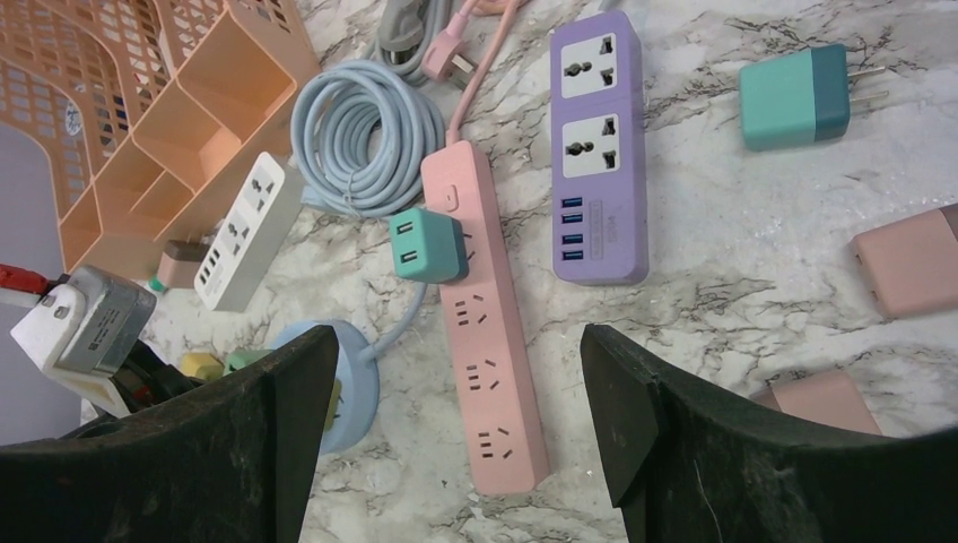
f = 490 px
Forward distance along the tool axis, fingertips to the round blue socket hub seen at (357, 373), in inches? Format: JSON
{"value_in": 4.0}
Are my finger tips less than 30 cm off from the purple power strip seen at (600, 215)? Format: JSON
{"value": true}
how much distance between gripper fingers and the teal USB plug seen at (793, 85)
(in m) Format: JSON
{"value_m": 0.213}
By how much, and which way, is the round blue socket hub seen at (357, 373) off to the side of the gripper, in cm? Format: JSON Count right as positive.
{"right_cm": -8.7}
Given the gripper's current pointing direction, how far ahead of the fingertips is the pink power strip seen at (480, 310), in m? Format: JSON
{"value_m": 0.102}
